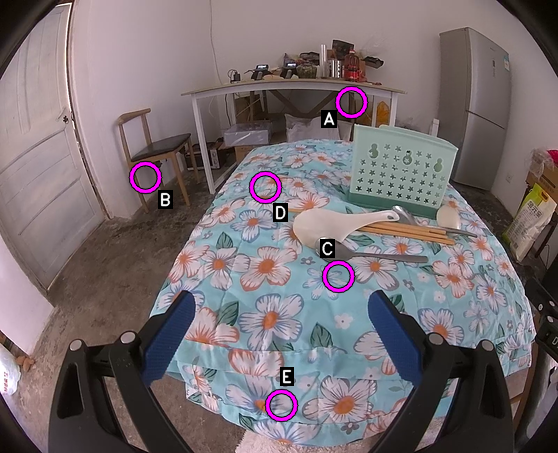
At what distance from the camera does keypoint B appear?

Roughly 1.357 m.

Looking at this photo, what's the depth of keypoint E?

Roughly 0.152 m.

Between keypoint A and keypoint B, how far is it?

Roughly 1.754 m.

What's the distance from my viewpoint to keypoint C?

Roughly 0.234 m.

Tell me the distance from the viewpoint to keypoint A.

Roughly 1.473 m.

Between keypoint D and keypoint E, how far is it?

Roughly 0.338 m.

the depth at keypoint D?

Roughly 0.385 m.

